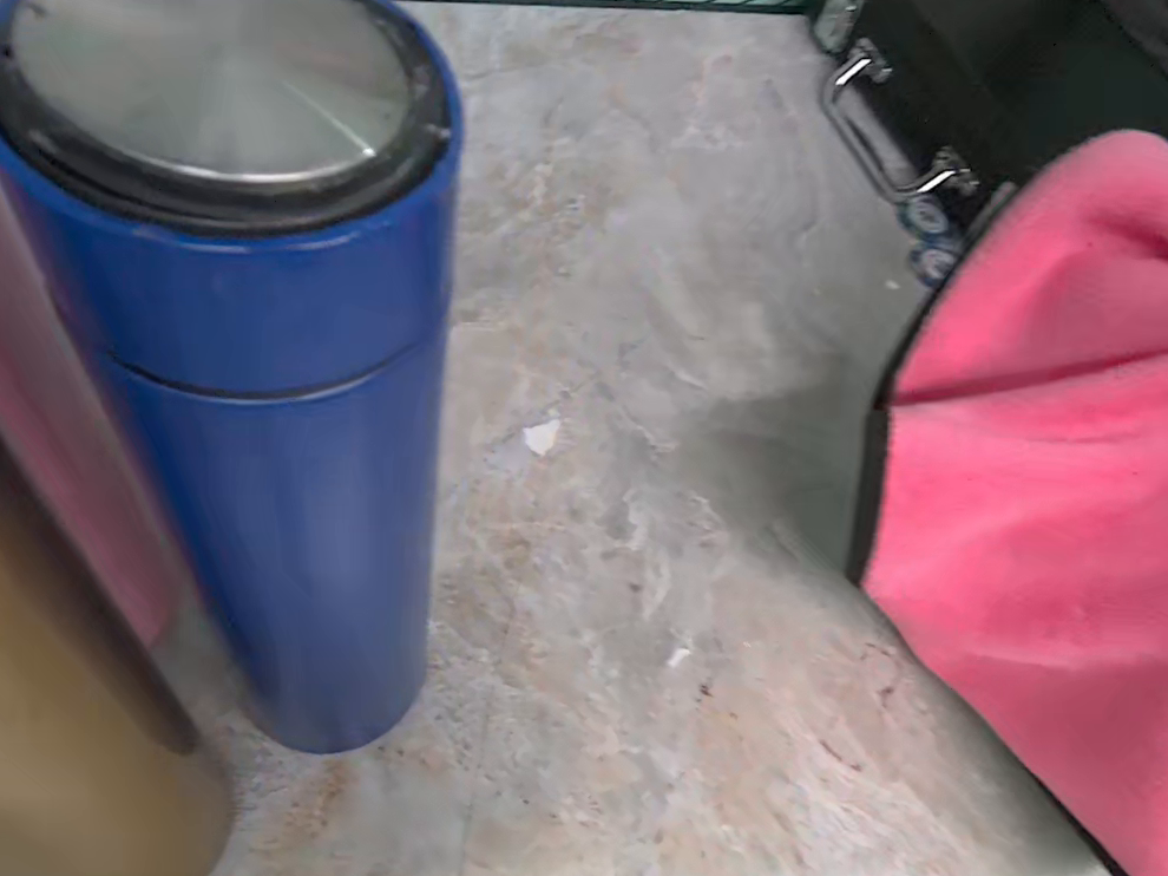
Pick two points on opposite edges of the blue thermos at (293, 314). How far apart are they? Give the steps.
Physical size ≈ 5.9 cm
Edge pixels: (112, 401), (453, 239)
Size in the image = √((453 − 112)² + (401 − 239)²) = 378 px
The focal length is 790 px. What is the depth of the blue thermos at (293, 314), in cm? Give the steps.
Depth = focal length × physical size / size in the image = 790 × 5.9 / 378 = 12.3 cm
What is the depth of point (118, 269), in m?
0.102
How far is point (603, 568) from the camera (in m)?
0.341
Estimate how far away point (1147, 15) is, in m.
0.680
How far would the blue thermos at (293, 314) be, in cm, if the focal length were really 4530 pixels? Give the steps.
Depth = focal length × physical size / size in the image = 4530 × 5.9 / 378 = 70.7 cm
